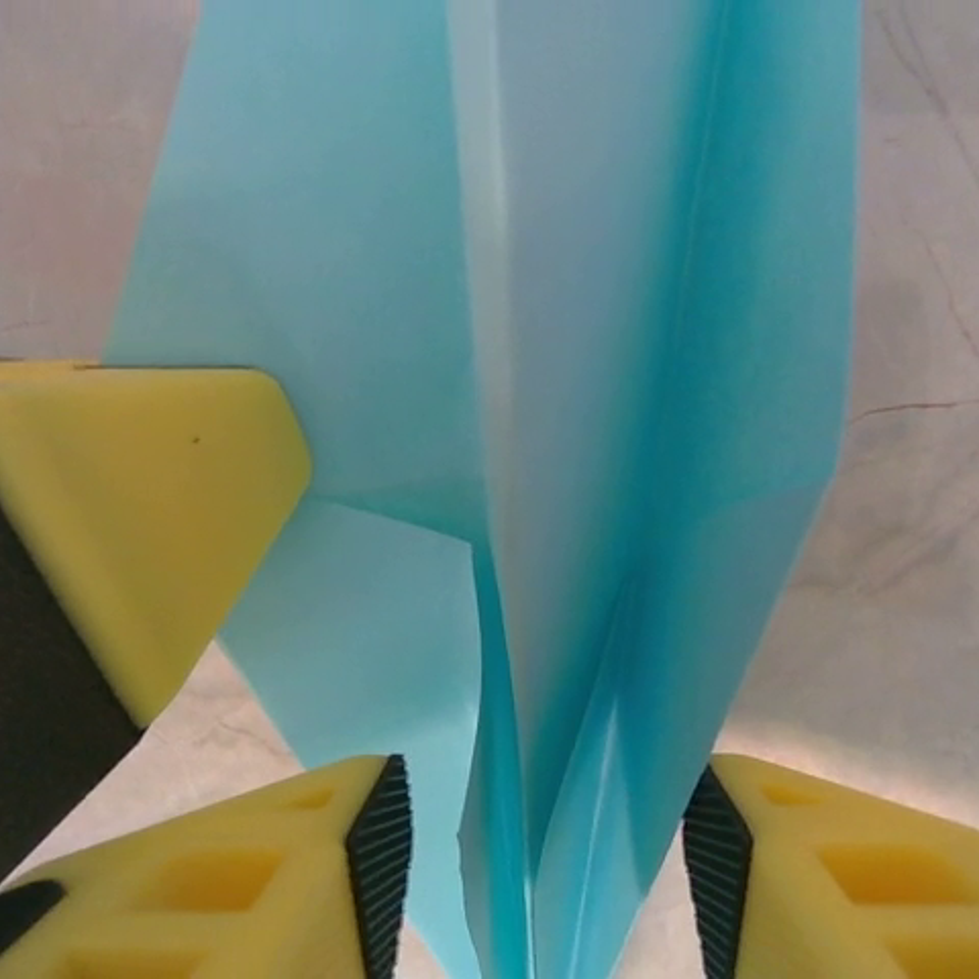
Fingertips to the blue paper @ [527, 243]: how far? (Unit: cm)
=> 7.0 centimeters.
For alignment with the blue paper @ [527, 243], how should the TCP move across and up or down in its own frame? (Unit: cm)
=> 0.2 centimeters to the left / 5.5 centimeters up.
